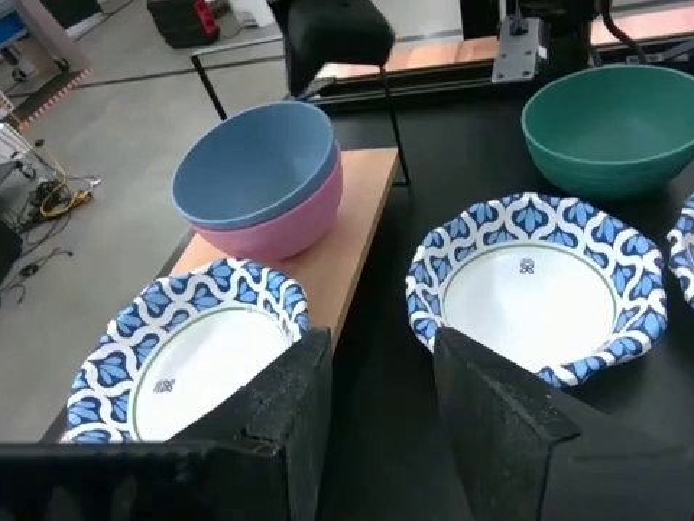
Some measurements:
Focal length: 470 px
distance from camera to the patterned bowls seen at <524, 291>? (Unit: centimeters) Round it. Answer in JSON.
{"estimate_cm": 39}

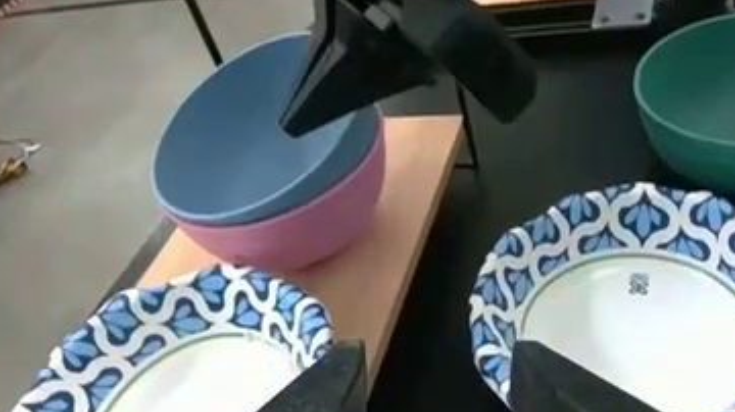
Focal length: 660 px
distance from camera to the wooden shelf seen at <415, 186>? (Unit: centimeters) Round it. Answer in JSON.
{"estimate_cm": 47}

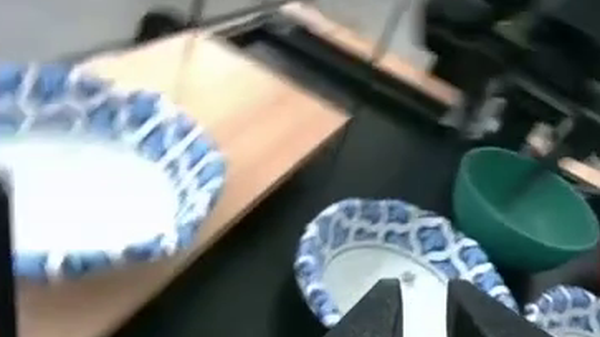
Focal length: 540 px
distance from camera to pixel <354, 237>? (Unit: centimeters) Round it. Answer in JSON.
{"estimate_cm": 46}

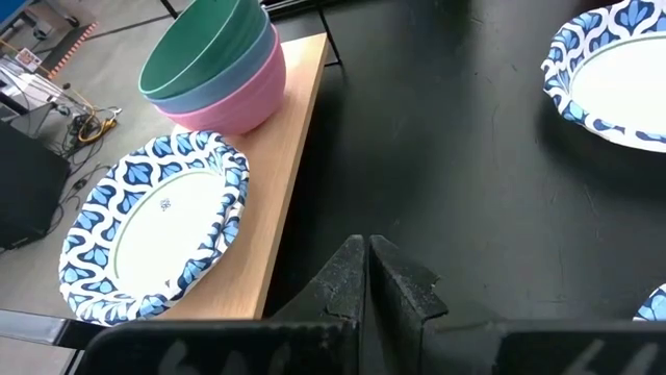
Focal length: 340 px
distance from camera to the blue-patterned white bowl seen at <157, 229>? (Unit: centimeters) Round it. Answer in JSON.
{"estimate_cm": 34}

